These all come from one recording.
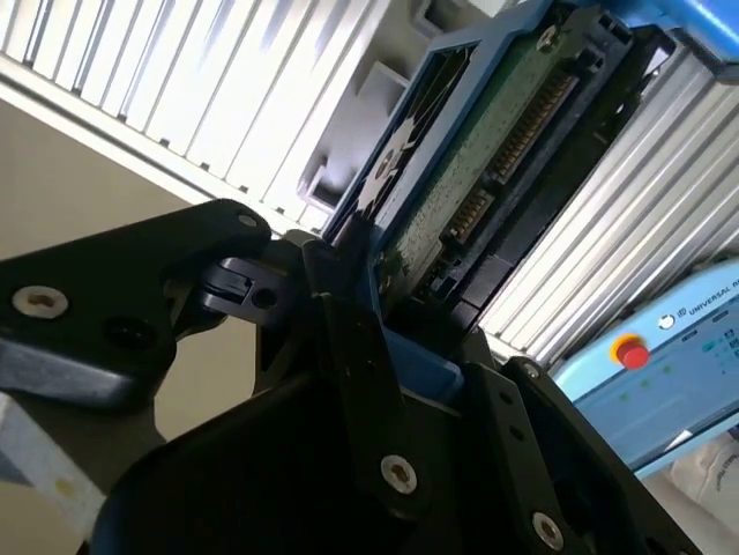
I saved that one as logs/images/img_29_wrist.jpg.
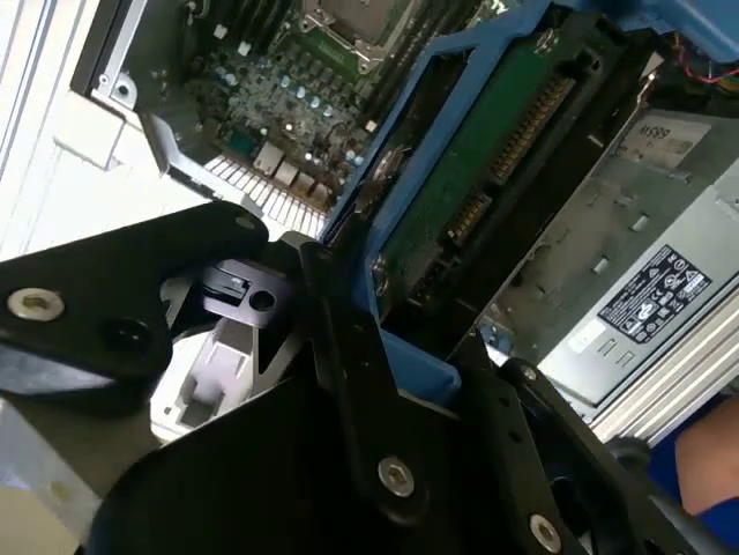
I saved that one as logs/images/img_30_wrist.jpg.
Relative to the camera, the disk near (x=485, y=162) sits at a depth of eleven centimetres.
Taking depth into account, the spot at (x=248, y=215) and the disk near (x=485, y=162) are six centimetres apart.
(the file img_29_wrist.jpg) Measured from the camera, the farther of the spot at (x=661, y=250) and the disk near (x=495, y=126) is the spot at (x=661, y=250).
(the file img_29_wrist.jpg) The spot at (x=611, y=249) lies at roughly forty-seven centimetres from the camera.
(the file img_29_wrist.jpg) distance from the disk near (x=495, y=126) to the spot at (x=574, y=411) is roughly seven centimetres
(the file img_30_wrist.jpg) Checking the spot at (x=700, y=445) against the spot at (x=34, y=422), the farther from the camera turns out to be the spot at (x=700, y=445).
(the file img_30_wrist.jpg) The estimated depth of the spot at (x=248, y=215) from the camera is twelve centimetres.
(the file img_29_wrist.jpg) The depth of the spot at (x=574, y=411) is eleven centimetres.
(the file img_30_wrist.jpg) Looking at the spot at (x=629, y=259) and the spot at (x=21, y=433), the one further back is the spot at (x=629, y=259).
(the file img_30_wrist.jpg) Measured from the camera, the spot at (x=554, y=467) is ten centimetres away.
